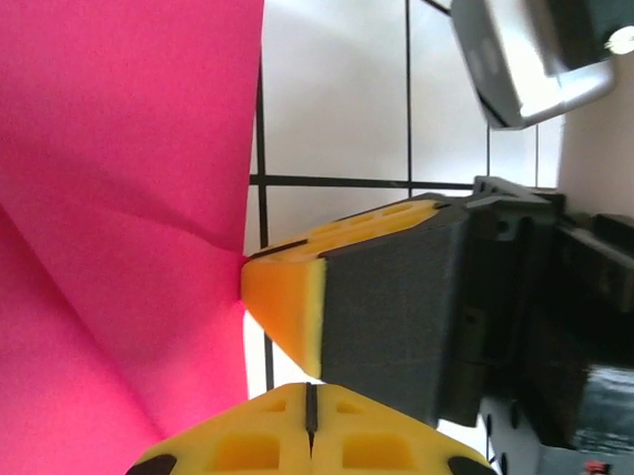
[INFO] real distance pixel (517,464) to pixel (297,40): 15.7 centimetres.
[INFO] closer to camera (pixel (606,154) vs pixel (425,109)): Pixel (606,154).
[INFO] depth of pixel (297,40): 17.2 centimetres.
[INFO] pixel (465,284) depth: 11.3 centimetres.
